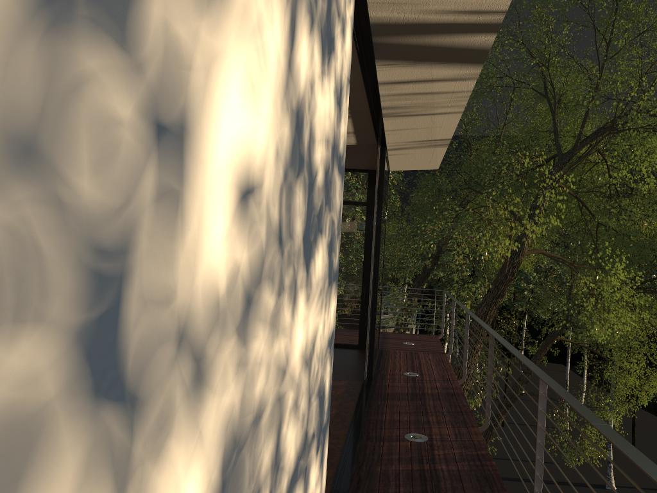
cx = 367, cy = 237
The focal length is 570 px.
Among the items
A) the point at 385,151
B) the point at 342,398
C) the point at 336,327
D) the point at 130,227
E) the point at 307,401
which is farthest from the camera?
the point at 336,327

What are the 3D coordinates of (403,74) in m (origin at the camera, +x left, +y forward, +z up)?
(-0.24, 3.74, 1.08)

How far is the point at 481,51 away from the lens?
3489 mm

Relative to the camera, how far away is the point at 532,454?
3468 centimetres

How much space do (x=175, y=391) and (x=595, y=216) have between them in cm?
1421

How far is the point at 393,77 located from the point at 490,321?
761cm

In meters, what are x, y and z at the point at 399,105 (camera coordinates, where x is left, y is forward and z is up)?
(-0.25, 4.53, 1.06)

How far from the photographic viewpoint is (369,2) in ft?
8.58

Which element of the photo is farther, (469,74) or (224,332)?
(469,74)

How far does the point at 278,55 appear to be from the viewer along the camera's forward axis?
0.38 m

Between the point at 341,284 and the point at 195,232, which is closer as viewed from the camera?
the point at 195,232

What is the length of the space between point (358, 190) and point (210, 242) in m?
7.64

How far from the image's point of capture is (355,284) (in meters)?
7.84

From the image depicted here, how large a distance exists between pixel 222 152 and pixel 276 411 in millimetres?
244

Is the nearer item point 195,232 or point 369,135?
point 195,232

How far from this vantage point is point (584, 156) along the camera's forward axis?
1106cm

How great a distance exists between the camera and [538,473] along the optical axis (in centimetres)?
289

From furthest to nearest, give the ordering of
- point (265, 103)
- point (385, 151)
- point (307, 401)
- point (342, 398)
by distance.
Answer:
point (385, 151)
point (342, 398)
point (307, 401)
point (265, 103)

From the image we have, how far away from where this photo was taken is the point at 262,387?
388 millimetres

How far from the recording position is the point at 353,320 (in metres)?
7.83

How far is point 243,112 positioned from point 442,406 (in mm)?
5093

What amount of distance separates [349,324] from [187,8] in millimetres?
7721

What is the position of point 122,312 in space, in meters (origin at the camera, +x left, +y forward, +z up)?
(0.08, 0.19, -0.02)
